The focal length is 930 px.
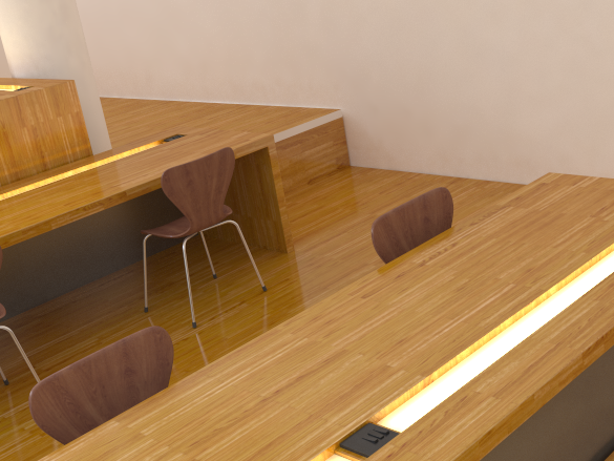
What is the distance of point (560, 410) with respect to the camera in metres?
2.00

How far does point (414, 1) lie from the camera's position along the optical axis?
519 centimetres

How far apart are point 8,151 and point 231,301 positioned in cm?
128

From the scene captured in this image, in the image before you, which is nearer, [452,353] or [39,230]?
[452,353]

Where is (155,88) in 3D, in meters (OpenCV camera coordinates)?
(-1.17, -1.10, 7.28)

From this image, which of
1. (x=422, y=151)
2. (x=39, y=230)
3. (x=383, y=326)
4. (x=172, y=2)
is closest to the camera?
(x=383, y=326)

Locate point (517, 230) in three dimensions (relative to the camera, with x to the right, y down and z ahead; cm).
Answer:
(63, 0, 276)

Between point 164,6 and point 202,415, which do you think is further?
point 164,6

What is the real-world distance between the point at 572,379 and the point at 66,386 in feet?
3.75

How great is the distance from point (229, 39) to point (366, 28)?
51.0 inches

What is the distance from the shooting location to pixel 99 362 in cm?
223

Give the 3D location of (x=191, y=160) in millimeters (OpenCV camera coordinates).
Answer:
(-524, -320, 4268)

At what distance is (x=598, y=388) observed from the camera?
6.93 ft

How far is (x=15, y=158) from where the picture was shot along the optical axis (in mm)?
4441

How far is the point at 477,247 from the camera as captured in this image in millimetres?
2690

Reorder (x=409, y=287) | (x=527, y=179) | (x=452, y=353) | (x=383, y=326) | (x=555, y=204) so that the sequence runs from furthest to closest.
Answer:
1. (x=527, y=179)
2. (x=555, y=204)
3. (x=409, y=287)
4. (x=383, y=326)
5. (x=452, y=353)

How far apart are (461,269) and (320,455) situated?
0.90 meters

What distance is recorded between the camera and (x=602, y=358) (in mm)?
2110

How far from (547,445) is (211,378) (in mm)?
781

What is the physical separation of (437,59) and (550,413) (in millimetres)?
3521

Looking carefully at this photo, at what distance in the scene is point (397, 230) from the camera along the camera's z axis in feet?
9.37

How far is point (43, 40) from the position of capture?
16.2 ft

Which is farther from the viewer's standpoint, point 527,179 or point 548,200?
point 527,179
